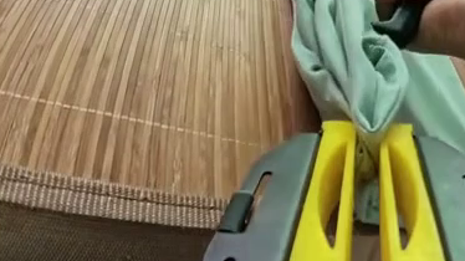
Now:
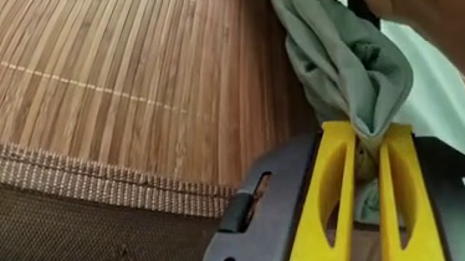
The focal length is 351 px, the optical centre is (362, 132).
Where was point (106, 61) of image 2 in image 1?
[105, 86]
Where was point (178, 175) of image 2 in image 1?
[176, 190]
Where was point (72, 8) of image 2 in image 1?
[71, 37]
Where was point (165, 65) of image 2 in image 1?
[162, 86]
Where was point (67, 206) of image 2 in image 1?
[74, 222]
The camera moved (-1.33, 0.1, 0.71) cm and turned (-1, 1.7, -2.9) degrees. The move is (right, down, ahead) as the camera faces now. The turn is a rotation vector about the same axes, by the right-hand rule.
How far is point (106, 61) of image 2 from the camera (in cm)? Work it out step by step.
Same point in image 1: (105, 86)
Lens distortion: too large to triangulate
Depth ≈ 15.4 cm
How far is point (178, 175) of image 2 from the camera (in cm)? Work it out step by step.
Same point in image 1: (176, 190)
Lens distortion: too large to triangulate
Depth ≈ 15.7 cm
